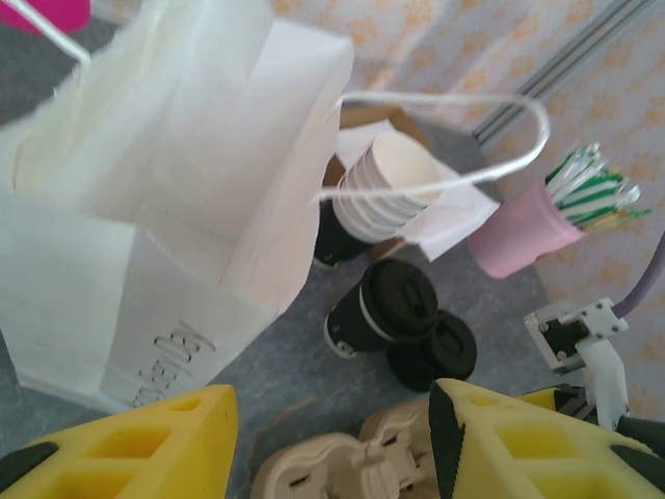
<question>Less than 46 cm from the camera: is that where pixel 26,415 is? Answer yes or no.</question>
<answer>Yes.</answer>
<question>Checking: how far is pixel 298,132 from my camera right now? (in centimeters) Leave out the unit.</question>
<answer>31.7</answer>
<question>Tell me which of pixel 277,377 and pixel 22,344 sits nearer to the lens.</question>
<answer>pixel 22,344</answer>
<question>Can you tell if pixel 214,281 is closer to the camera than pixel 402,195? Answer yes or no.</question>
<answer>No.</answer>
<question>Check whether the distance from the camera to pixel 261,57 is below 20 cm. Answer yes or no.</question>
<answer>No.</answer>
<question>From pixel 261,57, how far is pixel 22,344? (in centimeters) Leave out the unit.</question>
<answer>22.6</answer>
